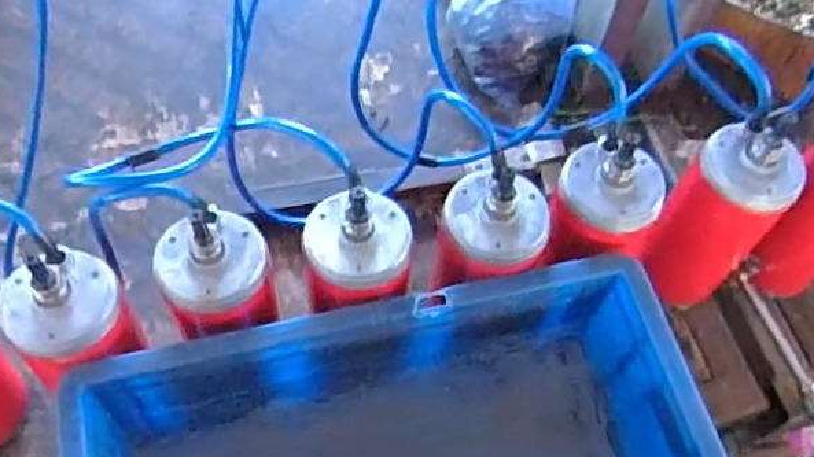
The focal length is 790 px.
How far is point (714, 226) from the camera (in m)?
0.609
